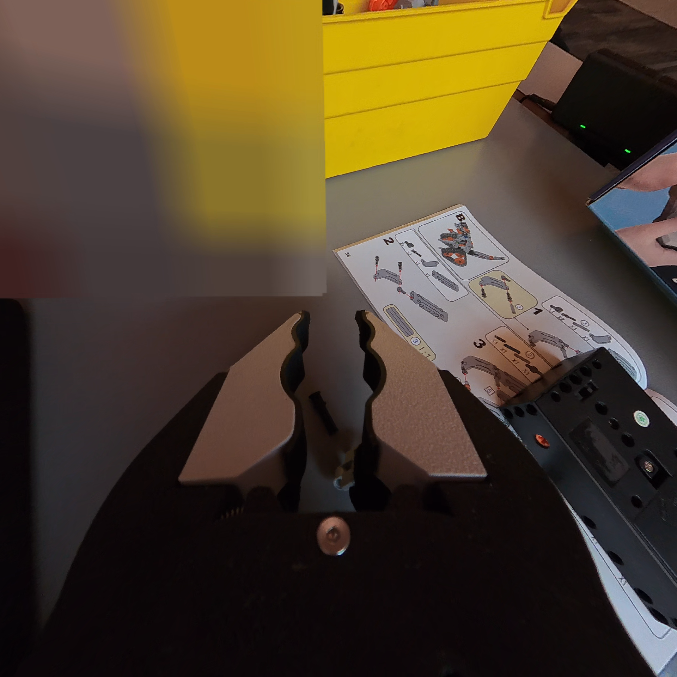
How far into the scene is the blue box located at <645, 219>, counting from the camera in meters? Approximately 0.190 metres
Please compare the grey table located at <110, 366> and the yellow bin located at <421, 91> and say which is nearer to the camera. The grey table
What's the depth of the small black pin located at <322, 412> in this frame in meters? Approximately 0.155 metres
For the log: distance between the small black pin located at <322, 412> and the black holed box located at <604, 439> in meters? Approximately 0.131 metres
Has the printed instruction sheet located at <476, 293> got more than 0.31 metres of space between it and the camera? No
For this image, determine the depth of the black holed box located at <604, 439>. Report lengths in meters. Approximately 0.127 metres
